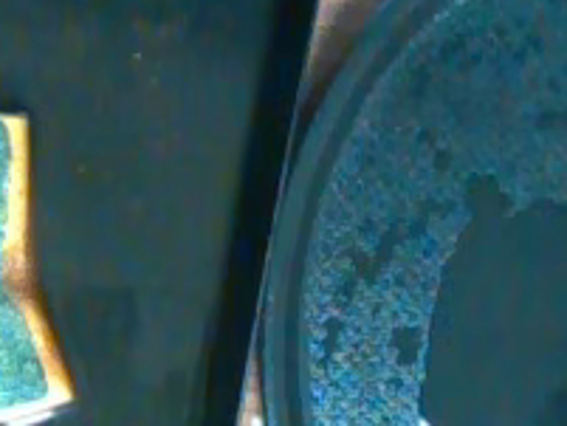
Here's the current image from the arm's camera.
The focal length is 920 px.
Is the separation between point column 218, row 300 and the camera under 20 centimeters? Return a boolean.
false
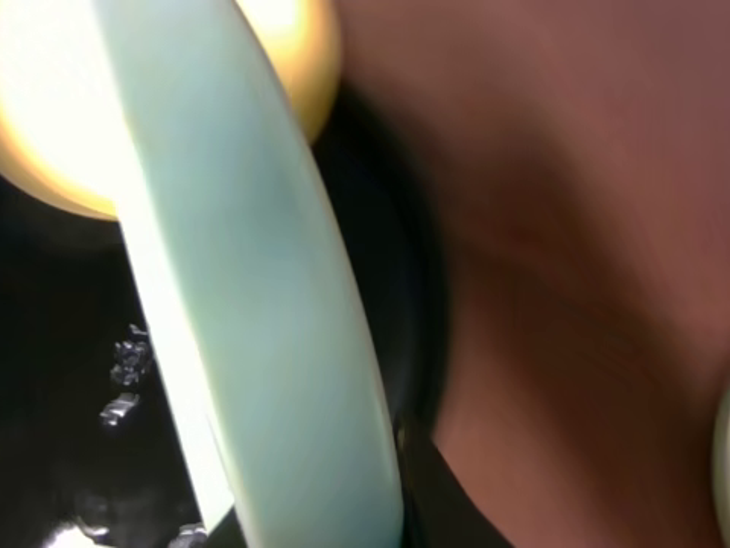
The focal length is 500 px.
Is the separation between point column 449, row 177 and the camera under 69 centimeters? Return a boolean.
true
